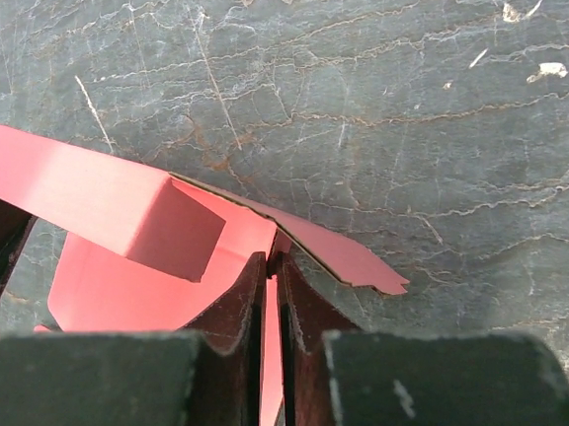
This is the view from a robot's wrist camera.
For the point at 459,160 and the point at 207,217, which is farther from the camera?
The point at 459,160.

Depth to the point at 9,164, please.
Approx. 12.2 centimetres.

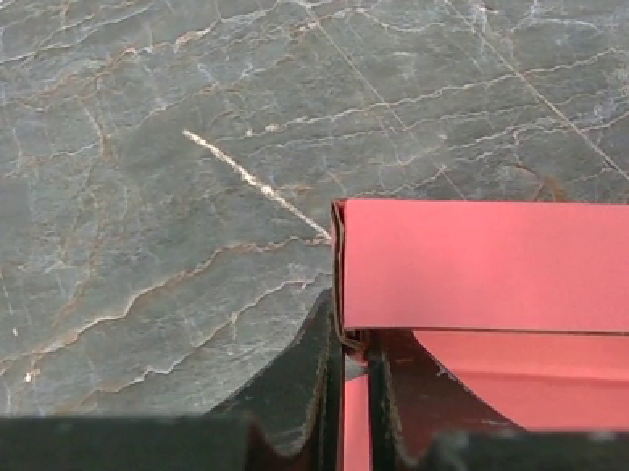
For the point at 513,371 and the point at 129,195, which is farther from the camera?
The point at 129,195.

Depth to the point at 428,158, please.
Approx. 19.1 centimetres.

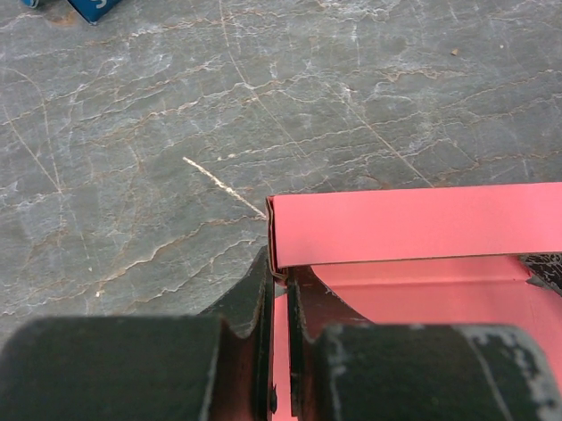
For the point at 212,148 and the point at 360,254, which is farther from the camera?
The point at 212,148.

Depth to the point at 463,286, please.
Approx. 17.4 centimetres.

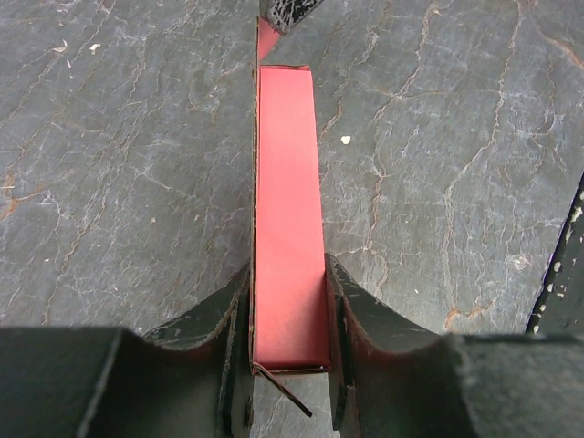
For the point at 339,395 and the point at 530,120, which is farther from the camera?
The point at 530,120.

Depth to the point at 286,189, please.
Approx. 13.2 centimetres.

